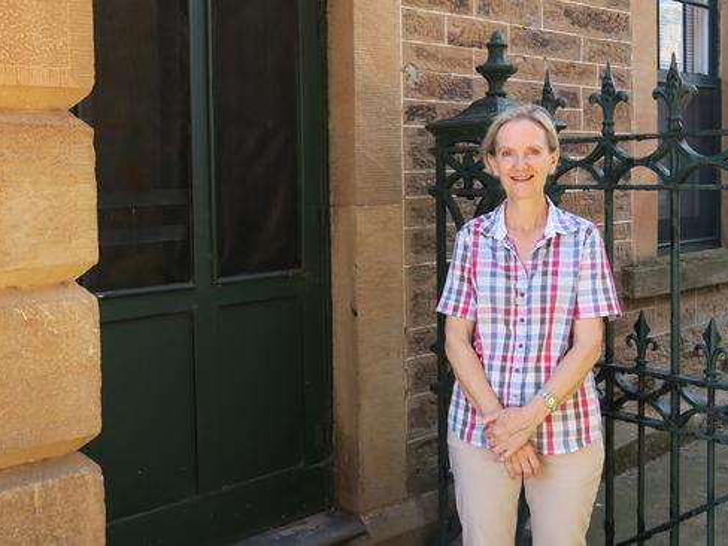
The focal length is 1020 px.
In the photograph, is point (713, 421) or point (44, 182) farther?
point (713, 421)

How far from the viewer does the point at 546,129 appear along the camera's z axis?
9.96 ft

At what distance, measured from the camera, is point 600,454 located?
3029mm

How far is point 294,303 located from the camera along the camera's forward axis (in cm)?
435

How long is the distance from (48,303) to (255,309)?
1664 millimetres

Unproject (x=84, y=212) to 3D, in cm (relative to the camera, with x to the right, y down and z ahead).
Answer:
(-72, -16, 265)

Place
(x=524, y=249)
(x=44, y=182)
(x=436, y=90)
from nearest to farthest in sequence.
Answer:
(x=44, y=182)
(x=524, y=249)
(x=436, y=90)

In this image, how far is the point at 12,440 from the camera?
2.53m

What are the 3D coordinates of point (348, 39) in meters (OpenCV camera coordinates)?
(-0.07, -0.98, 4.28)

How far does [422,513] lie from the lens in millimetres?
4622

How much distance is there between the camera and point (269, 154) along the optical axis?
13.9ft

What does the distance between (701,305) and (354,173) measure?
10.2 feet

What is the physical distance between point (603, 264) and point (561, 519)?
0.76m

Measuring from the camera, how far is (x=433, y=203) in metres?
4.66

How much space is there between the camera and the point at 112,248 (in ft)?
12.2

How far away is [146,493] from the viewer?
12.7ft

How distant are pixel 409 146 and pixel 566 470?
6.46 ft

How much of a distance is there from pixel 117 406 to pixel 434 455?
5.39 ft

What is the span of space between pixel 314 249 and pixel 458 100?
1026mm

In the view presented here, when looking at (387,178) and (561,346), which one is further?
(387,178)

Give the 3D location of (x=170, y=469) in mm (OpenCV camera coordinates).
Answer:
(-745, 756, 3945)

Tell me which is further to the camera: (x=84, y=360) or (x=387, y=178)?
(x=387, y=178)

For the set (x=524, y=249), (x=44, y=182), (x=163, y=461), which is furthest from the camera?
(x=163, y=461)
